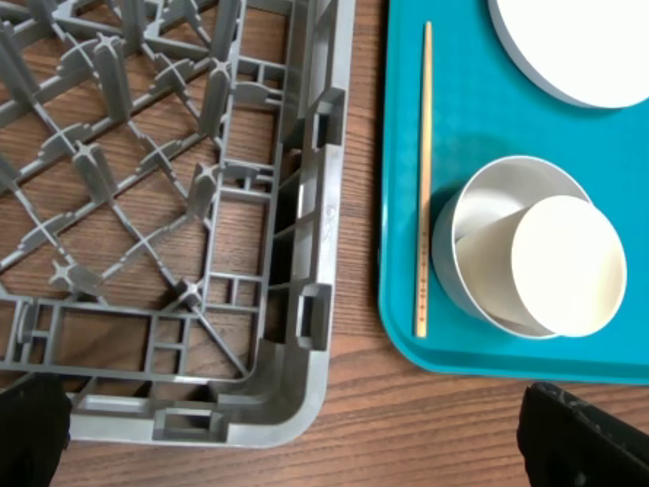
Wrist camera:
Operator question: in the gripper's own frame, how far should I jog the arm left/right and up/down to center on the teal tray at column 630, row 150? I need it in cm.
Right: 29 cm / down: 4 cm.
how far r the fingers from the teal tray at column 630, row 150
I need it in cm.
~44 cm.
